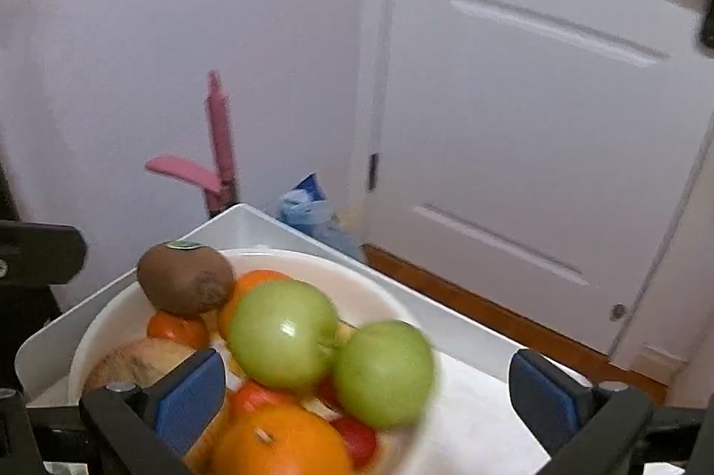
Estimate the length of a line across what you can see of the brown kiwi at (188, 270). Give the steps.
Actual size ≈ 4.1 cm
Opposite edges: (168, 314), (200, 244)
Apparent size = √((200 − 168)² + (314 − 244)²) = 77 px
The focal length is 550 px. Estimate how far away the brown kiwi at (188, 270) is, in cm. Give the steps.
Depth = focal length × actual size / apparent size = 550 × 4.1 / 77 = 29.3 cm
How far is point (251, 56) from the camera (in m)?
0.993
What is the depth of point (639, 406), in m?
0.081
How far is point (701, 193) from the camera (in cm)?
97.0
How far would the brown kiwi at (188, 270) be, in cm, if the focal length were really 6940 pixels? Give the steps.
Depth = focal length × actual size / apparent size = 6940 × 4.1 / 77 = 369.5 cm
